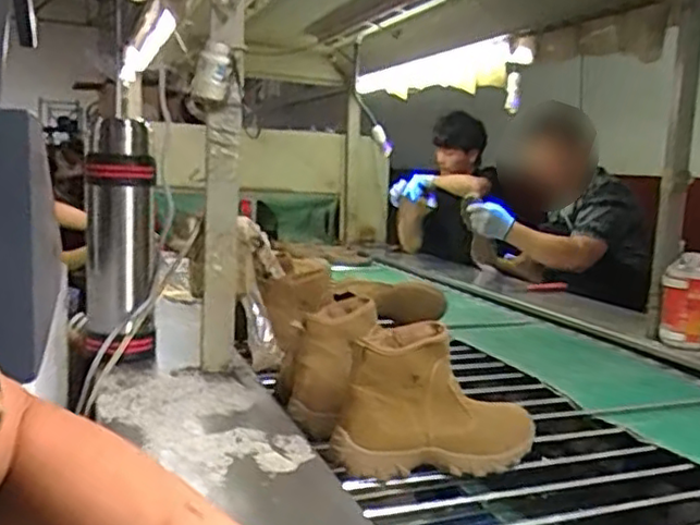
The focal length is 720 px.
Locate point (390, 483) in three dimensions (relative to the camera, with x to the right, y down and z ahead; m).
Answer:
(0.051, 0.279, 0.905)

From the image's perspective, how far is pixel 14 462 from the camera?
0.377 m

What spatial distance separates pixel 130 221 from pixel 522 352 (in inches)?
34.93

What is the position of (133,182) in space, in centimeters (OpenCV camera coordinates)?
(-38.2, -14.2, 129.4)

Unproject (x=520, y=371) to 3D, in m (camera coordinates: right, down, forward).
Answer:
(0.335, 0.215, 1.385)

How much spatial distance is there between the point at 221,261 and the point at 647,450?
2.458 feet

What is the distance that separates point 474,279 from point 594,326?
1010 mm

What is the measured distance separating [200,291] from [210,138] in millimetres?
258

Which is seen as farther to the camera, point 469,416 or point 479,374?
point 479,374

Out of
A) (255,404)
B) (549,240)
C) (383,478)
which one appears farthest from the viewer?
(549,240)

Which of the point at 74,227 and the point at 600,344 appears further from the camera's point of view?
the point at 600,344

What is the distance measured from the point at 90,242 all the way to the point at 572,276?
160.7 cm

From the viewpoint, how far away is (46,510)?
0.365m

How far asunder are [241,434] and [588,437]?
54.0 centimetres

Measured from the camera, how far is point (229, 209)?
1.224 metres

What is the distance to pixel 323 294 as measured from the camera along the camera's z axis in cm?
137.2

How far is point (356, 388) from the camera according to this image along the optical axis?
89.4 cm

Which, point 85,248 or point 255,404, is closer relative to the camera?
point 255,404

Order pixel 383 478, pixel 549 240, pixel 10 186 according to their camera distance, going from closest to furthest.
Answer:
pixel 10 186 → pixel 383 478 → pixel 549 240

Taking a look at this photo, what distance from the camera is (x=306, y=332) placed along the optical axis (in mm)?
1040

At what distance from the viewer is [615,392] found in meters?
1.278

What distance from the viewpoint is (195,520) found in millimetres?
359

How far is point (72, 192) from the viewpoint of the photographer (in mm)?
1314
